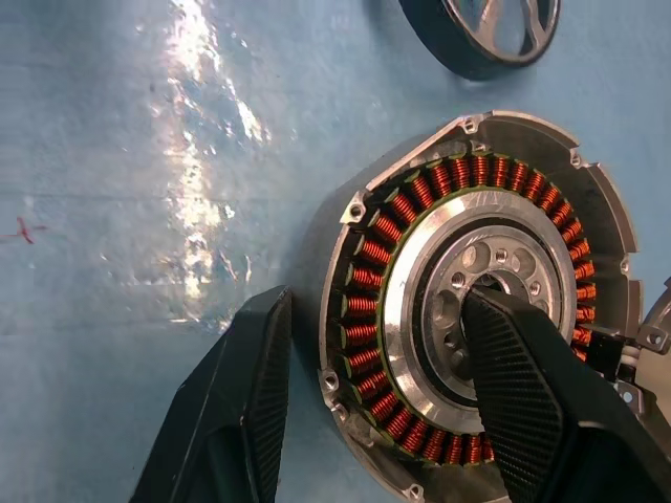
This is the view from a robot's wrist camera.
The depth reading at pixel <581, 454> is 2.4 inches.
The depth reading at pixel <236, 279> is 4.3 inches.
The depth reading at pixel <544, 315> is 3.2 inches.
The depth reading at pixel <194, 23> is 4.4 inches.
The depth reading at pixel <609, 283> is 4.9 inches.
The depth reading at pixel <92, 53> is 4.0 inches.
